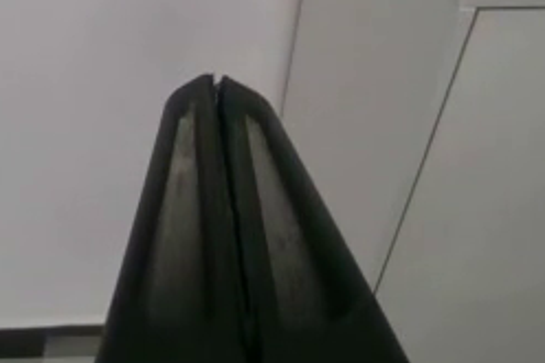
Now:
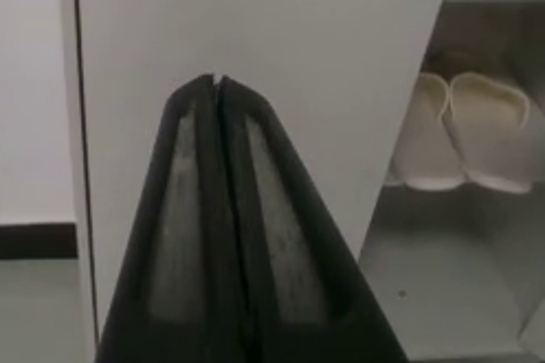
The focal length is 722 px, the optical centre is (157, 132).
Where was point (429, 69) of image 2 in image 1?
out of view
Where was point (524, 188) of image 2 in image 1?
out of view
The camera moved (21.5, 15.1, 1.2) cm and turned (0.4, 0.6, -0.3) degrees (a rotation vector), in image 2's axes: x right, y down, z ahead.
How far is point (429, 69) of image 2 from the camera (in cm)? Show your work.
Match in image 1: out of view, so can't triangulate
Depth by eye ≈ 83.4 cm
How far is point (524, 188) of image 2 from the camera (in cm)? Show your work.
Match in image 1: out of view, so can't triangulate
Depth by eye ≈ 70.8 cm
